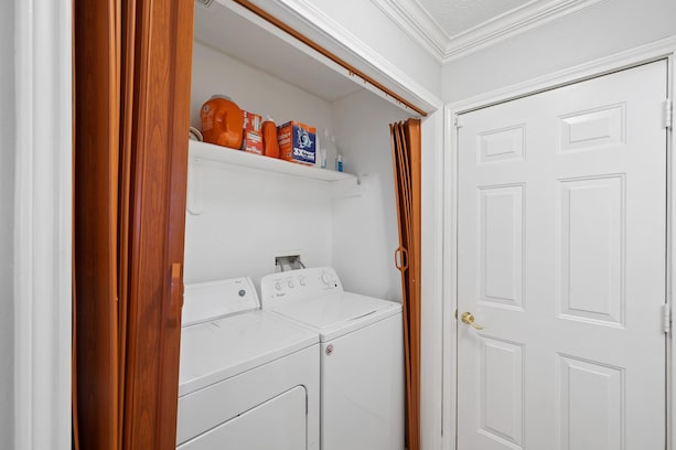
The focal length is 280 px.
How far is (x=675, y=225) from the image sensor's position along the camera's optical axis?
44.3 inches

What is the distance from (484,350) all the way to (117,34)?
203 centimetres

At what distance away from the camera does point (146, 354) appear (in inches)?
27.0

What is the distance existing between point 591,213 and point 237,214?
1981 millimetres

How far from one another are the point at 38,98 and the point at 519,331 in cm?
197

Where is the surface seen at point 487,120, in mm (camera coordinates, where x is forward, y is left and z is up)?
(1635, -872, 603)

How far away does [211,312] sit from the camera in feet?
4.97

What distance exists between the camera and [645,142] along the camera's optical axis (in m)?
1.20

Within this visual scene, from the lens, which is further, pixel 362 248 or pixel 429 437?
pixel 362 248

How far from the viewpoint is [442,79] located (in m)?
1.81

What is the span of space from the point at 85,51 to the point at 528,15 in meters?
1.86

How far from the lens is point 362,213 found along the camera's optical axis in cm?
230

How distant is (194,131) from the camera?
5.06 ft

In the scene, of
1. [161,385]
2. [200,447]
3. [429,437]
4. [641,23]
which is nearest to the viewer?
[161,385]

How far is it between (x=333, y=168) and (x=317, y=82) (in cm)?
67

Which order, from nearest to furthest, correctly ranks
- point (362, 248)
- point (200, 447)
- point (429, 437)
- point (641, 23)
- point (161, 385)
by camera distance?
point (161, 385), point (200, 447), point (641, 23), point (429, 437), point (362, 248)

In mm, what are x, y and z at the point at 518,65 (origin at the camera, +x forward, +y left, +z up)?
(1525, -979, 860)

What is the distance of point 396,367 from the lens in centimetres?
177

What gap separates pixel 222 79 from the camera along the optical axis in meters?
1.89

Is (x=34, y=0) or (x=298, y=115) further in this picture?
(x=298, y=115)

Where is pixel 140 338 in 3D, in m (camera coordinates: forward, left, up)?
(0.68, 0.46, -0.27)

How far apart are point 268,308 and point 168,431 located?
1011 mm

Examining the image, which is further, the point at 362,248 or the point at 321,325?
the point at 362,248
